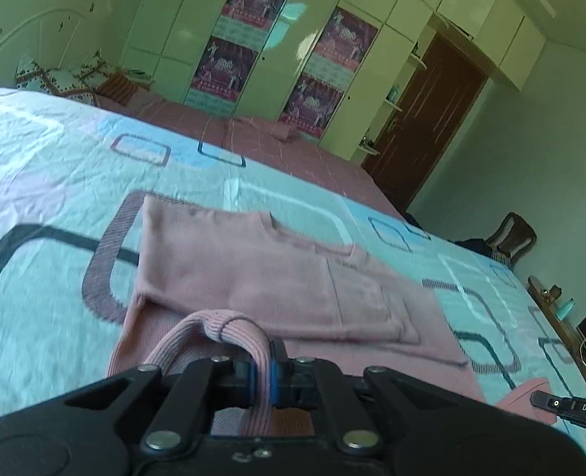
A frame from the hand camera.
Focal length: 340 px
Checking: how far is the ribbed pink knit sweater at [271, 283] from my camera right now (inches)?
15 inches

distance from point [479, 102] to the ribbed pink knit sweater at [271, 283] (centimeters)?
386 centimeters

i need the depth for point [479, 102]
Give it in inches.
124 inches

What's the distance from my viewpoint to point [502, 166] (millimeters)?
2743 millimeters

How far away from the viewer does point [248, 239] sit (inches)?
18 inches

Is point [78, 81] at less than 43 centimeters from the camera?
No

